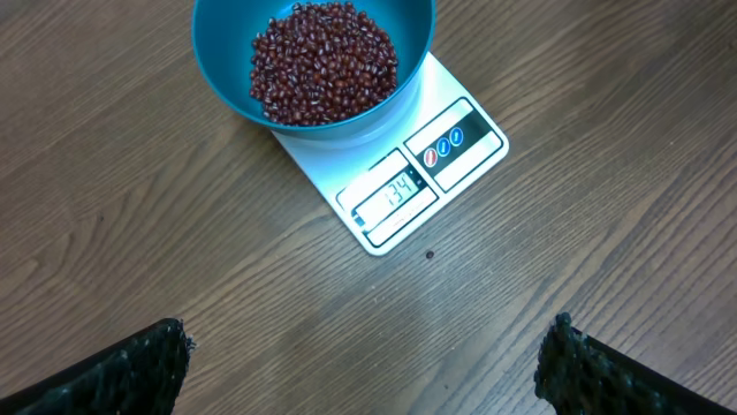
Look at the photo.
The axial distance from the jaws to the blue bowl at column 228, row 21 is 244 mm.
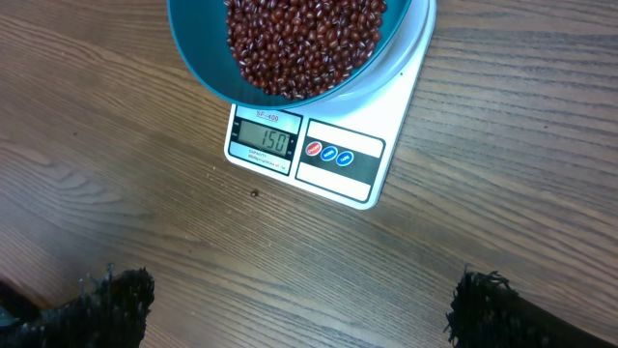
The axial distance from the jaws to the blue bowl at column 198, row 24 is 184 mm.
